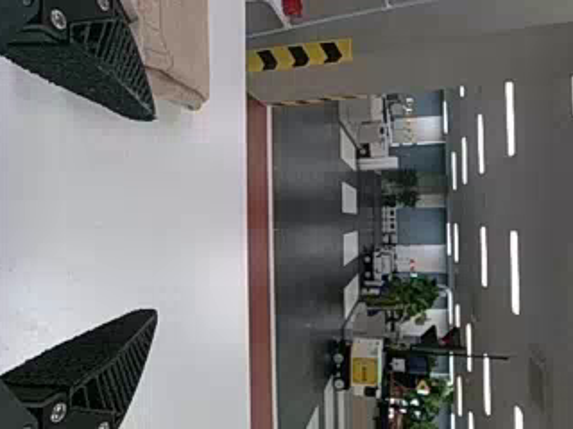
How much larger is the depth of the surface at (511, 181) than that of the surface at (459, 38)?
Around 3.95m
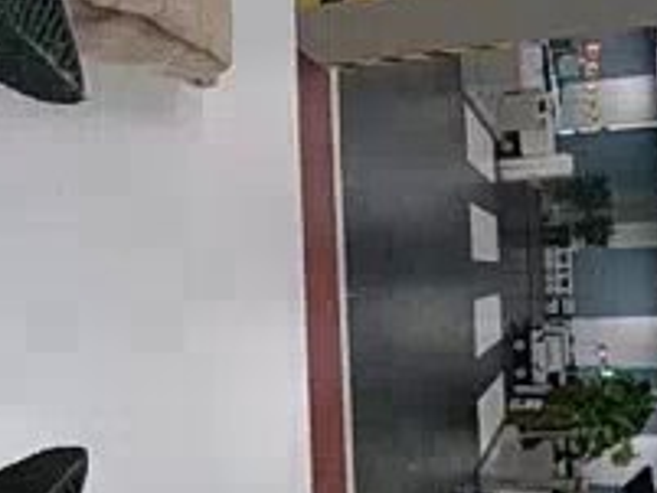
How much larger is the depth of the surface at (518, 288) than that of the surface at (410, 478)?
Around 5.56m
